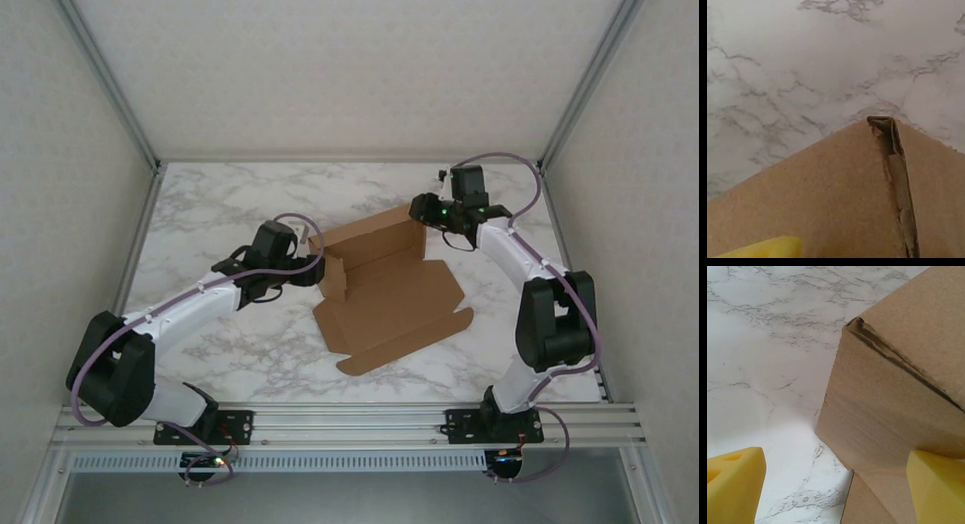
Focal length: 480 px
**Question:** Is the spot at [761, 73] less than 56 cm away from where the picture was taken? Reply YES or NO.
**Answer:** YES

**Question:** Is the box at [860, 230] less than 5 cm away from where the picture was taken? Reply YES or NO.
**Answer:** NO

**Question:** Is the spot at [931, 42] less than 40 cm away from where the picture was taken? Reply YES or NO.
**Answer:** YES

